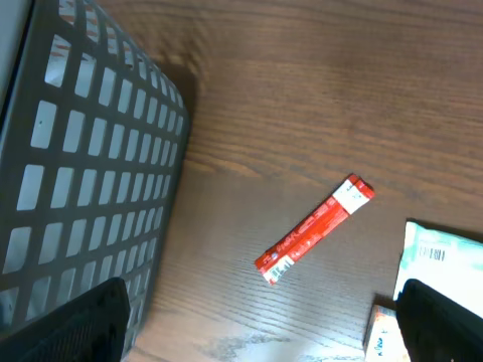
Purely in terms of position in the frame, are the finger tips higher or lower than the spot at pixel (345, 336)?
higher
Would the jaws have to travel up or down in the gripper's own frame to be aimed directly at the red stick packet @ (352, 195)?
down
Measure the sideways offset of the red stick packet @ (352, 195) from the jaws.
right by 10.4 centimeters
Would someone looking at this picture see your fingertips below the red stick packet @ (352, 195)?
yes
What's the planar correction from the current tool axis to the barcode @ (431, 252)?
right by 17.7 centimeters; down by 14.2 centimeters
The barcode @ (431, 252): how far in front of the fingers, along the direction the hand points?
19.8 centimeters
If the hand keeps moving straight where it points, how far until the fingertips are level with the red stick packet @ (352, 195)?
25.0 centimeters
